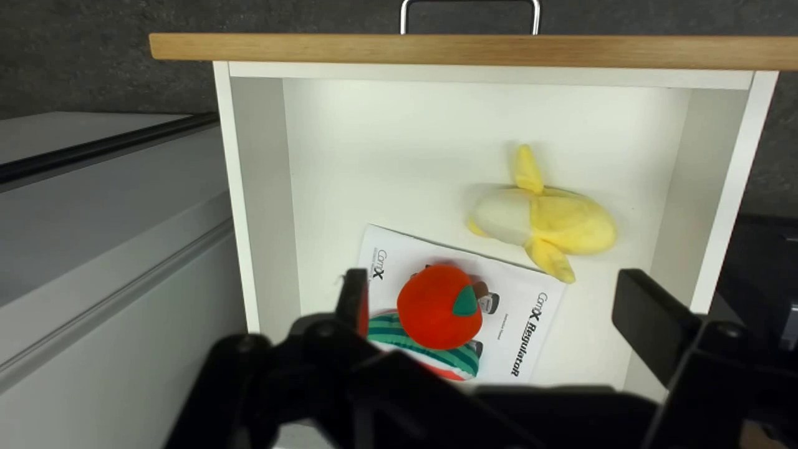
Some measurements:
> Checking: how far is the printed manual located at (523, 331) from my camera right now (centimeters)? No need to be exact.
It's 50 cm away.
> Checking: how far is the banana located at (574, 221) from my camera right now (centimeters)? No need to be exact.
It's 38 cm away.
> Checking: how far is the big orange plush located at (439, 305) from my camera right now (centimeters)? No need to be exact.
It's 42 cm away.
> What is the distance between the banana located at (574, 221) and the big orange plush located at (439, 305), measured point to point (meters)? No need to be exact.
Estimated: 0.14 m.
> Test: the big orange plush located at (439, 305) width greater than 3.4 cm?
yes
